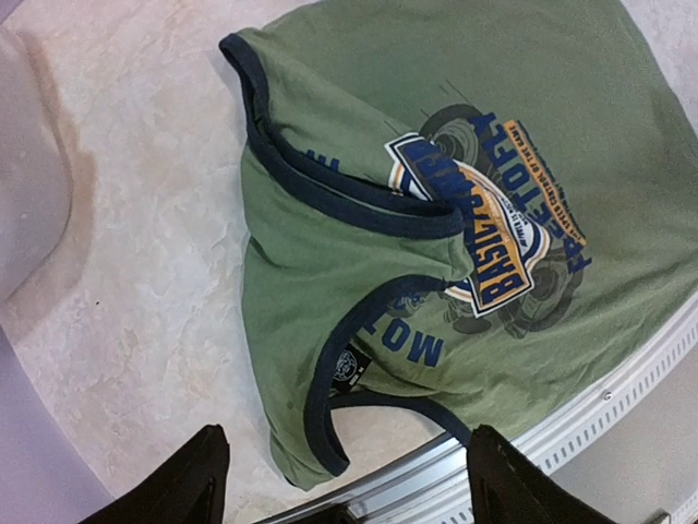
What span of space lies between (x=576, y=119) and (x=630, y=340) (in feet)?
0.789

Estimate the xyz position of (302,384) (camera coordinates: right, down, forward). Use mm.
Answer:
(-36, 107, 296)

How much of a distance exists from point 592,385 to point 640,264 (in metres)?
0.140

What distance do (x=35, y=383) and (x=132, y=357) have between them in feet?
0.542

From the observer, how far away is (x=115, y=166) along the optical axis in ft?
0.974

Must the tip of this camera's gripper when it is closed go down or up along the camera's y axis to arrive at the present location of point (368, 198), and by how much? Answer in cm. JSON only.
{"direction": "up", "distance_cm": 9.7}

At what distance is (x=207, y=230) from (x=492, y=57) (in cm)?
30.4

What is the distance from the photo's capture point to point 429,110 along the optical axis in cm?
29.9

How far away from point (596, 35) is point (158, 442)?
2.097 feet

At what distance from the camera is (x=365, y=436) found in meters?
0.319

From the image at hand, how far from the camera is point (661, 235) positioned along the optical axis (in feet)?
1.020

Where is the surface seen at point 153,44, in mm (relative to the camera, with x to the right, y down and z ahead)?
(-188, -207, 288)

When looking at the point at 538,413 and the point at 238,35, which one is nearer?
the point at 238,35

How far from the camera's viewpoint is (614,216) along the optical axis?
30.8 centimetres

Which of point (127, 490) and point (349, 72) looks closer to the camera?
point (349, 72)

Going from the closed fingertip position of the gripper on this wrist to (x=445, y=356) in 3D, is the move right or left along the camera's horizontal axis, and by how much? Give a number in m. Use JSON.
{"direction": "right", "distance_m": 0.086}

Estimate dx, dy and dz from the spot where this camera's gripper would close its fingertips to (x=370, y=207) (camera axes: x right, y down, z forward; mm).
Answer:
(18, -90, 191)

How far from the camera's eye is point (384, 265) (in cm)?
29.3

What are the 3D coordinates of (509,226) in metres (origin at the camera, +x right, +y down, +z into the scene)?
(0.142, -0.026, 0.302)

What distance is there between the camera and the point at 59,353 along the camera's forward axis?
0.309 m

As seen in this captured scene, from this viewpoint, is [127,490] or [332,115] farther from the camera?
[127,490]

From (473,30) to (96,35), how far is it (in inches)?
15.25

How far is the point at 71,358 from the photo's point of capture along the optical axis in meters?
0.310

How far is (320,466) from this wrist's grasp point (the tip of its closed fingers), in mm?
250

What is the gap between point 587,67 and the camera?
0.297m
